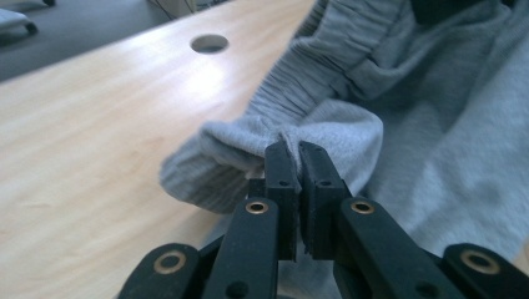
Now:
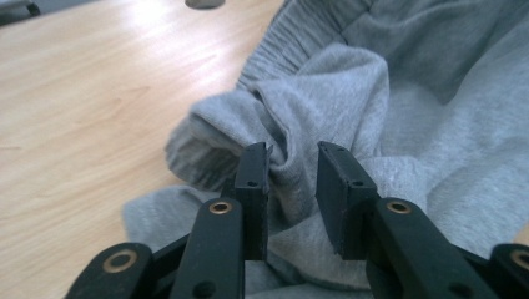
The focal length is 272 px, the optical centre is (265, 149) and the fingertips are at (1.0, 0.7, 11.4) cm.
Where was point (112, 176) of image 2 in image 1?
[136, 232]
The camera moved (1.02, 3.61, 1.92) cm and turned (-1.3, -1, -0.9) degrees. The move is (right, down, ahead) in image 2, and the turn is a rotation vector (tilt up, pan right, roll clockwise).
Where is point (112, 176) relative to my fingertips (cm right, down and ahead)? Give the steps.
Match in image 1: (136, 232)
Lens distortion: small
With the camera's turn undone = (136, 232) rotated by (1.3, 1, 0.9) degrees = (141, 223)
Parallax in y = 223 - 176 = 47 px
Pixels from centre = 223 - 149 = 74 px
Depth = (focal length * move down - pixels from centre * move ahead) / parallax = (272 * 3.61 - 74 * 1.92) / 47 = (981.92 - 142.08) / 47 = 839.84 / 47 = 17.9 cm
Right of the camera = (x - centre x) * depth / focal length = (112 - 265) * 17.9 / 272 = -10.1 cm
Down from the camera = (y - centre y) * depth / focal length = (176 - 149) * 17.9 / 272 = 1.8 cm
From the fingertips = (right, down, depth) - fingertips = (-10.1, 1.8, 17.9) - (1.0, 0.7, 11.4) = (-11.1, 1.1, 6.5) cm
Would the fingertips close on that exact spot? no
